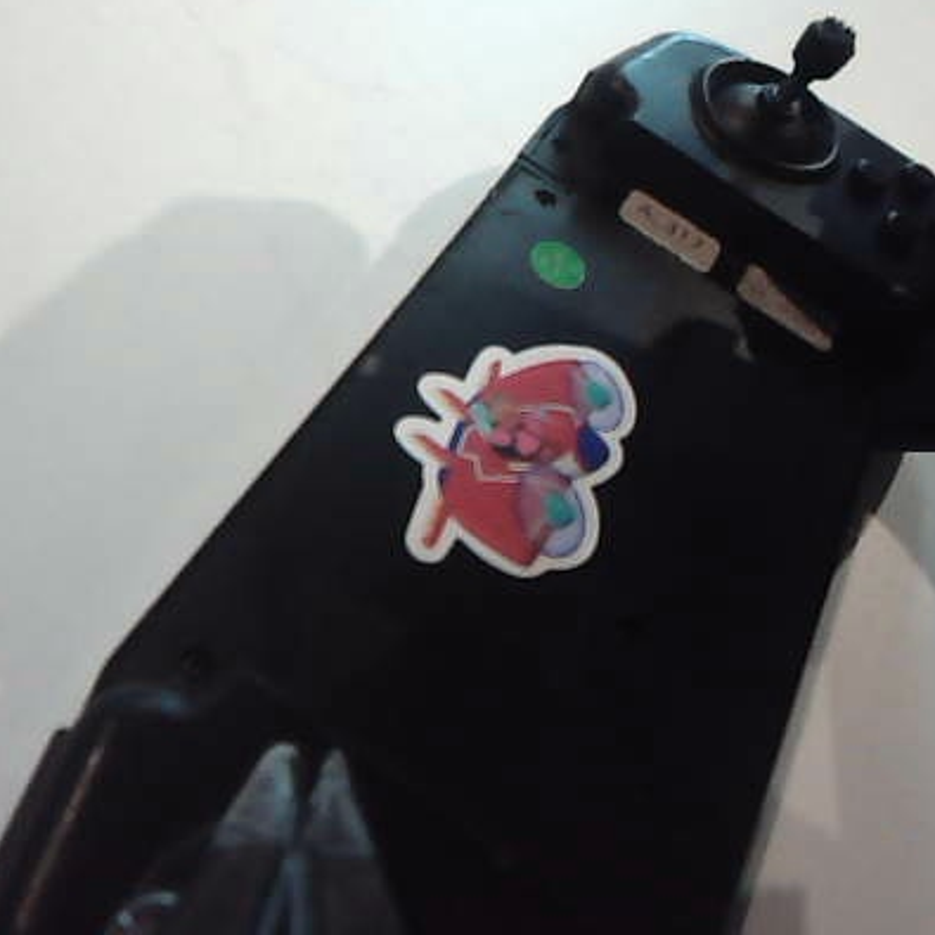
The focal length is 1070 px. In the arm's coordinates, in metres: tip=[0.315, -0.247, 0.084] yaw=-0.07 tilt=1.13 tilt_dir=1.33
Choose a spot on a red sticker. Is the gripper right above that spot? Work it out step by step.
Red sticker: at (517, 448)
Going straight down, the gripper lands at: (182, 895)
Gap right in the image ≈ 0.037 m
Gap up in the image ≈ 0.060 m
Image right, in the arm's axes = (cos(yaw), sin(yaw)) = (cos(-0.07), sin(-0.07)) = (0.998, -0.070)
Image up, in the arm's axes = (-sin(yaw), cos(yaw)) = (0.070, 0.998)
Move = gap right · image right + gap up · image up = 0.037 · (0.998, -0.070) + 0.060 · (0.070, 0.998) = (0.041, 0.057) m
Goal = tip + move = (0.315, -0.247) + (0.041, 0.057) = (0.356, -0.190) m
Distance to move = √(0.041² + 0.057²) = 0.070 m
Lined up (within 0.02 m)? 0.070 ≥ 0.02, so no
